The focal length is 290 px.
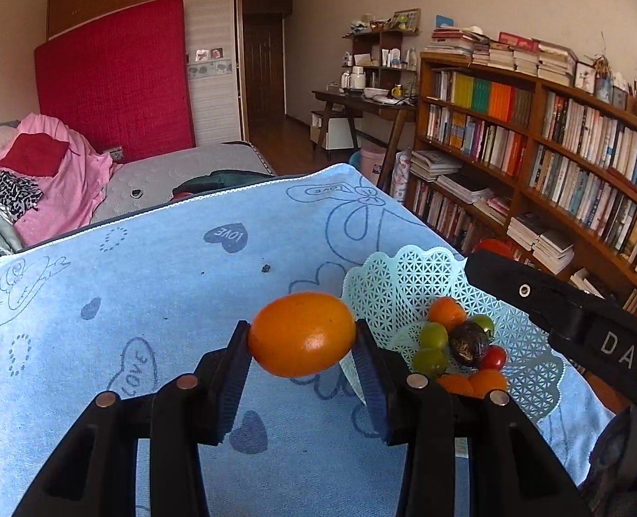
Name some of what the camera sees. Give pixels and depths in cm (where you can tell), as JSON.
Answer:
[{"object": "bookshelf", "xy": [559, 158]}, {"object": "orange fruit", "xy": [303, 334], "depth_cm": 10.2}, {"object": "pale green lattice basket", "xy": [398, 282], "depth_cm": 28.2}, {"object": "blue towel", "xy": [143, 296], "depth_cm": 29.1}, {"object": "desk", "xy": [365, 107], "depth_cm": 167.5}]

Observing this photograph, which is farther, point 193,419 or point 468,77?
point 468,77

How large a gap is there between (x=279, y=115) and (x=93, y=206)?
4.573 metres

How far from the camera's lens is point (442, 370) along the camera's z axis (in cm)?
20.0

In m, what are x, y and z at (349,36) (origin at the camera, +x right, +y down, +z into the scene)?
(0.320, -2.068, 2.055)

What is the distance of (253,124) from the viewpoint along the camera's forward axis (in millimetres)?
4320

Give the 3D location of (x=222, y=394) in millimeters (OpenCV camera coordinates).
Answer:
(-28, 41, 75)

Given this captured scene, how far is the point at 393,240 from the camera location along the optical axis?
39.0cm

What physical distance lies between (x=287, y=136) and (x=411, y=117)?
2.476m

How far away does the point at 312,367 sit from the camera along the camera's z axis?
4.05 inches

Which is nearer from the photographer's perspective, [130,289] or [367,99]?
[130,289]

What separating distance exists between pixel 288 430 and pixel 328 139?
9.251 feet

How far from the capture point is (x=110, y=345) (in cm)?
23.3

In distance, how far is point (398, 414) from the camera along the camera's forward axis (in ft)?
0.228

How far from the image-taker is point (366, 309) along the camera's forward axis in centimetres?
25.5

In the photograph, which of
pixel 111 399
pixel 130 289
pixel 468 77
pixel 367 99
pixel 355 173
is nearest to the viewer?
pixel 111 399

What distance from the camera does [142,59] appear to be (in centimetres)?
187.8

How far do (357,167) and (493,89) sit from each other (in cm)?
144.6
